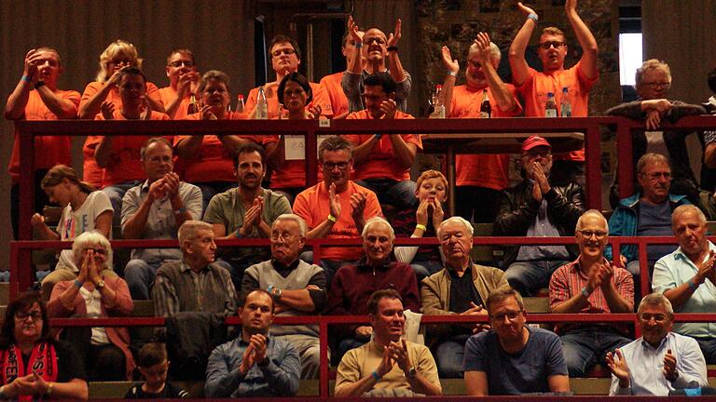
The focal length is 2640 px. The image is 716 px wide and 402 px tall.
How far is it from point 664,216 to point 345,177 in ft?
5.83

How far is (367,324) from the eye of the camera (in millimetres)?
13258

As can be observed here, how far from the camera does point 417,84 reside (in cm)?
2322

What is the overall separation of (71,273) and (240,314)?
4.71 ft

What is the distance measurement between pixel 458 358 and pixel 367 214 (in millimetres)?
1512

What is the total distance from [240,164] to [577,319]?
2.35 m

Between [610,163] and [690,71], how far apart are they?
1.16 metres

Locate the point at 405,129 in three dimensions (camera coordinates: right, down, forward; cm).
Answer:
(26, -39, 1452)

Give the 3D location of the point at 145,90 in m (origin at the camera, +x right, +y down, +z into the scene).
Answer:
(-1.28, -0.66, 15.86)

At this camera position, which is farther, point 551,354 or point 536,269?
point 536,269

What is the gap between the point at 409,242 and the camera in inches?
545

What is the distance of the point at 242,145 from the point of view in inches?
577

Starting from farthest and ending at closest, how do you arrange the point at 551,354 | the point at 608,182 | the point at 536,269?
the point at 608,182, the point at 536,269, the point at 551,354

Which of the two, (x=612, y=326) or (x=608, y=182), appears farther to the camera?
(x=608, y=182)

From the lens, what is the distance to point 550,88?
16.3 metres

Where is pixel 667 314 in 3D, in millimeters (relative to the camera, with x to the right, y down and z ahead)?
(1468, 538, 12523)

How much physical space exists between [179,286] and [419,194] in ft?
7.44

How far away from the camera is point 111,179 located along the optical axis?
15625mm

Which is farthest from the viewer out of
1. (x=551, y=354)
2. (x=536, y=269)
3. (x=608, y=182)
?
(x=608, y=182)

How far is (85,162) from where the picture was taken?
16062 mm

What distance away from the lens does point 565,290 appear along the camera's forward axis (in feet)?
45.0

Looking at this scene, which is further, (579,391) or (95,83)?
(95,83)

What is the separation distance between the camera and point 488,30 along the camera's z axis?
23.3 metres
